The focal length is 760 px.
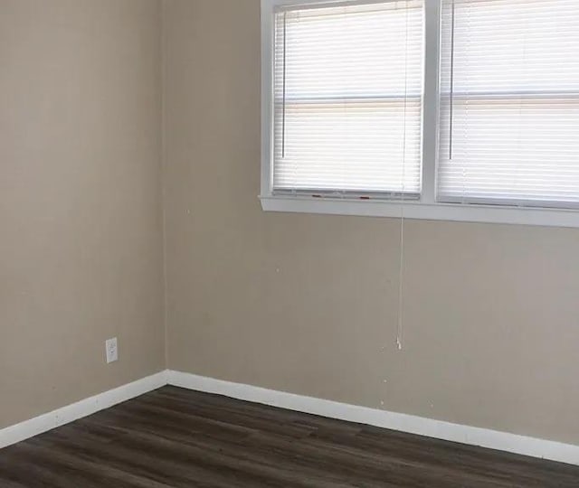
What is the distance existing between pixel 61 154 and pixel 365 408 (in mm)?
2007

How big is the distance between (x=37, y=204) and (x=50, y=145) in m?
0.30

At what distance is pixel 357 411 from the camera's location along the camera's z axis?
3.94 m

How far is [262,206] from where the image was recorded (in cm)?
412

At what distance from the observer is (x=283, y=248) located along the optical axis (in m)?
4.09

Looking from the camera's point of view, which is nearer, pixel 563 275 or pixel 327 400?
pixel 563 275

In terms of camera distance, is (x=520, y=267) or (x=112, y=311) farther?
(x=112, y=311)

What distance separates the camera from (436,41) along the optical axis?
354 cm

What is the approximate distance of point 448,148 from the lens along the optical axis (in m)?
3.58

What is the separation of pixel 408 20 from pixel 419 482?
211 cm

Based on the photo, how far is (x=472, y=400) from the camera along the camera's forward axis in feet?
12.0

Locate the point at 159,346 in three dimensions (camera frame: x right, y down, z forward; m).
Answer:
(-0.77, 0.61, 4.50)

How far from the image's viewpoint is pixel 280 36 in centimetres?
395

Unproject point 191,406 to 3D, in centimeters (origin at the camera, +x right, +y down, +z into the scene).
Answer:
(-54, 89, 417)

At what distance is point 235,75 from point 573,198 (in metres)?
1.87

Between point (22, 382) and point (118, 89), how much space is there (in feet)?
5.27

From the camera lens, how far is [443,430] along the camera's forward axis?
3.72m

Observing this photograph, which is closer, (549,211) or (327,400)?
(549,211)

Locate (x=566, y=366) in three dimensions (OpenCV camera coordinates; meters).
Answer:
(1.25, 0.55, 3.43)

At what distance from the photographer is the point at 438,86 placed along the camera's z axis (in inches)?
140

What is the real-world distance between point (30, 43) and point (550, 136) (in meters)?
2.42
